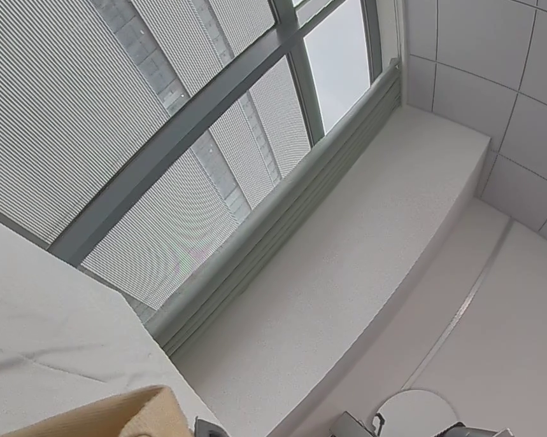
Question: distance from camera to the surface at x=342, y=214? Use m. Round it. Just the number.
Answer: 2.3

Question: distance from camera to the surface at x=132, y=180? Use m. Round it. Just the number.
Answer: 1.3

Question: distance from camera to the surface at x=28, y=215? Use m. Round it. Just the number.
Answer: 1.1

Question: distance from camera to the surface at x=291, y=383? Use m. Round it. Just the number.
Answer: 1.8

Question: distance from camera to the surface at x=279, y=6? Use m. Round it. Just the number.
Answer: 1.6

Question: distance from camera to the surface at x=329, y=121? Use m. Round it. Just the number.
Answer: 2.3

Question: Can you tell how far the surface at x=180, y=114 is from the camera? Use m. Round it. Just the number.
Answer: 1.5

